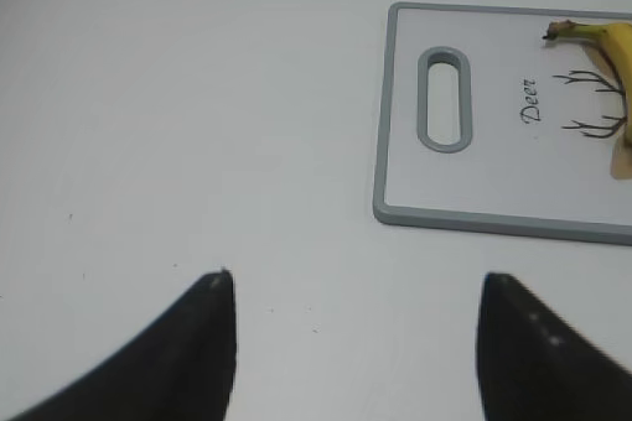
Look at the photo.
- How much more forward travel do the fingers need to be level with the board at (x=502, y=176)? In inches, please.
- 11.3 in.
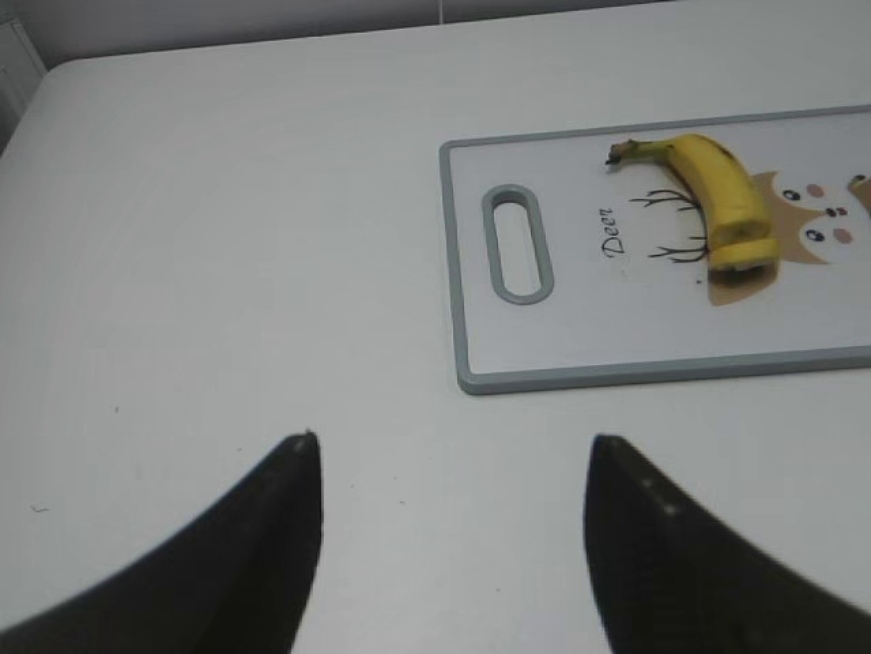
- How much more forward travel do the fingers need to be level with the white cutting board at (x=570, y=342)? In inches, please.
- 10.7 in.
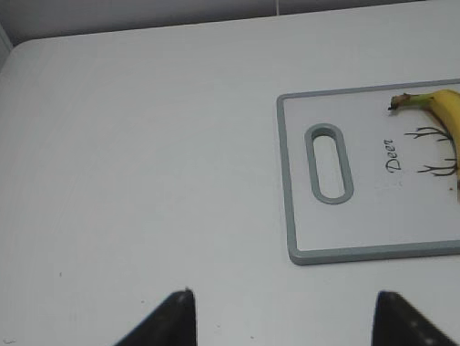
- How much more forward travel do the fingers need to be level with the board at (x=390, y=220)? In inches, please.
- 10.9 in.
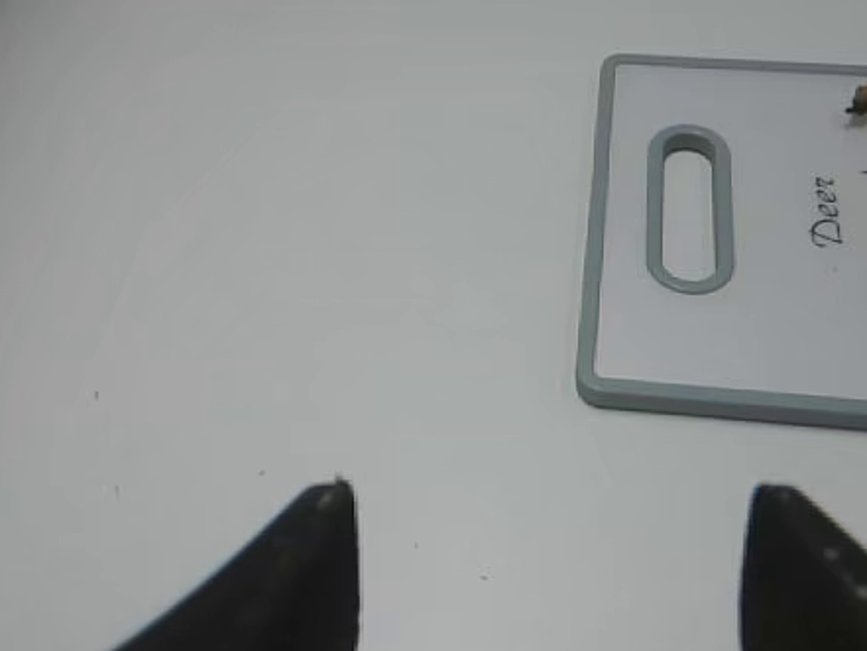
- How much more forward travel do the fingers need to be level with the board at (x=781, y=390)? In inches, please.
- 10.2 in.
